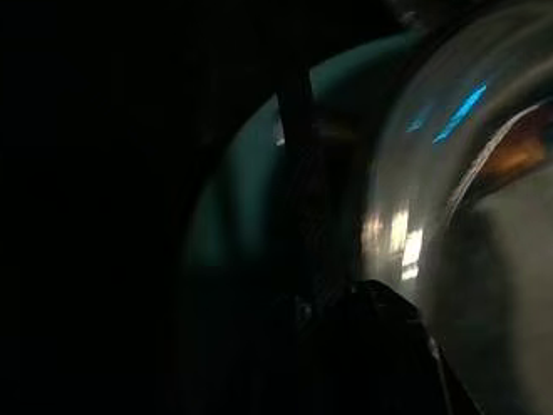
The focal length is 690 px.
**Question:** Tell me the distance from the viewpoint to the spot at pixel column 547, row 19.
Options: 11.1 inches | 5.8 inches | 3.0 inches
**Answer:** 5.8 inches

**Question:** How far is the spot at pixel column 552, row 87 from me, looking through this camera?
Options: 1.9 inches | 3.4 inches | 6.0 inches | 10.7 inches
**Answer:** 6.0 inches

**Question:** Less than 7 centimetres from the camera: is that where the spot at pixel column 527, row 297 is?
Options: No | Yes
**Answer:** No

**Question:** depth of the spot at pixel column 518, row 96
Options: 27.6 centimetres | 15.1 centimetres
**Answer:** 15.1 centimetres

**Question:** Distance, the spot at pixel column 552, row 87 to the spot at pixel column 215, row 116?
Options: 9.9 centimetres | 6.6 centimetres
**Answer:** 9.9 centimetres

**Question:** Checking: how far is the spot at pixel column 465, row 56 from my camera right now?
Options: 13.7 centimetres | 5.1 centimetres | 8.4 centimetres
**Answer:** 13.7 centimetres

